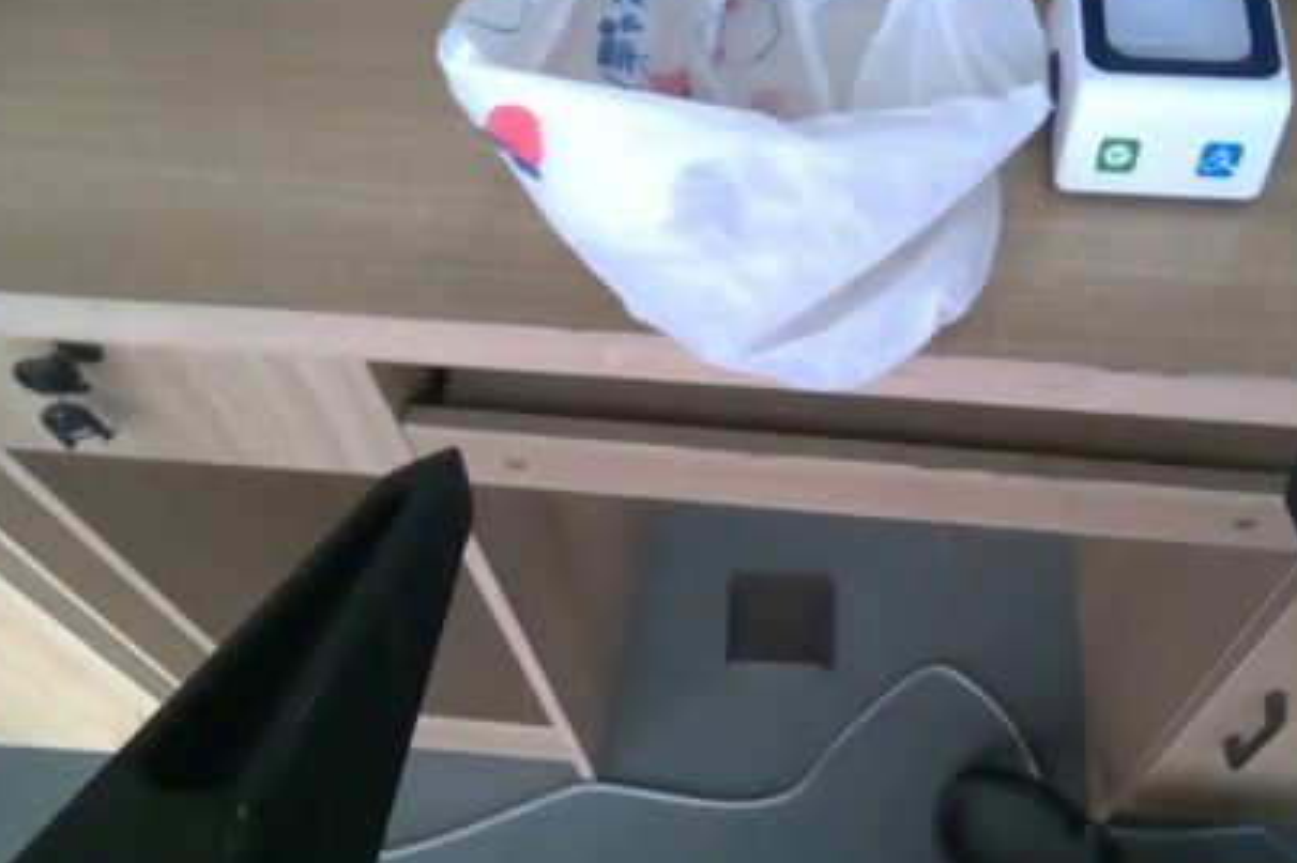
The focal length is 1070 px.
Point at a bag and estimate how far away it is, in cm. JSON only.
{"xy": [714, 152], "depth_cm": 39.0}
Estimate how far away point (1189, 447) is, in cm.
55.2
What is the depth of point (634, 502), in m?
1.153
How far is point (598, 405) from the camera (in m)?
0.565
